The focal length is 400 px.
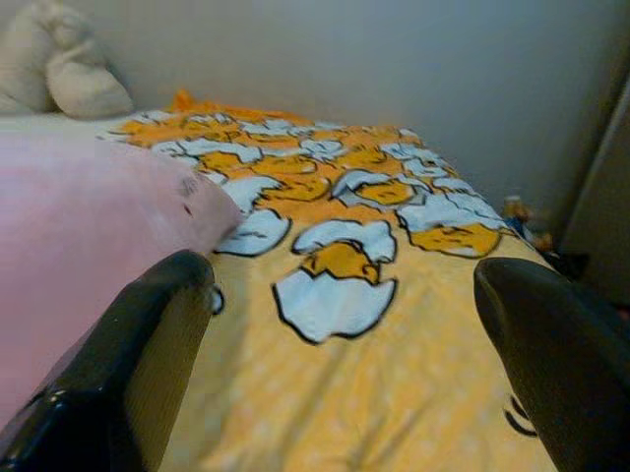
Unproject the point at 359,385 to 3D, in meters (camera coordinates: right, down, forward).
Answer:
(0.033, 0.114, 0.299)

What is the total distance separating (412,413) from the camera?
0.923 ft

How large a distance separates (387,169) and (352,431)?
0.621 metres

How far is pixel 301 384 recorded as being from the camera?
11.69 inches

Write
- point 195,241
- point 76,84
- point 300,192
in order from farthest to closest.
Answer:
point 76,84
point 300,192
point 195,241

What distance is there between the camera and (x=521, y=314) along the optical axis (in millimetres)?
83

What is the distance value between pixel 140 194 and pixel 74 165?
0.050 metres

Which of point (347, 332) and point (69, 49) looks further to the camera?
point (69, 49)

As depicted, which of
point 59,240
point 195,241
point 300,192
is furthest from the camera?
point 300,192

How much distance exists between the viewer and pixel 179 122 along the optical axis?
1117 millimetres

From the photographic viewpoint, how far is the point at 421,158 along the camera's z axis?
909 millimetres

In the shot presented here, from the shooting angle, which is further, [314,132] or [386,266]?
[314,132]

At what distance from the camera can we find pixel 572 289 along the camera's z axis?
0.251ft

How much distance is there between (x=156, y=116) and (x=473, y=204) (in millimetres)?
937

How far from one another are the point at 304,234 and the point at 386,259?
11.1cm

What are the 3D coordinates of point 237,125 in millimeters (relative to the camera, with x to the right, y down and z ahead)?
(-218, -304, 1126)

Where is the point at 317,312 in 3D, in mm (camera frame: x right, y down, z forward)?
(2, 74, 373)

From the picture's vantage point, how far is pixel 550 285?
0.259ft

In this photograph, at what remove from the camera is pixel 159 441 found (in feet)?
0.232

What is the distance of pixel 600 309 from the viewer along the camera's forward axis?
0.070m

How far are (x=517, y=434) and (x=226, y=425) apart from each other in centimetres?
19.7

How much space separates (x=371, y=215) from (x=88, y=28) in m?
1.101

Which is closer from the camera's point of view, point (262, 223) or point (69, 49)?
point (262, 223)
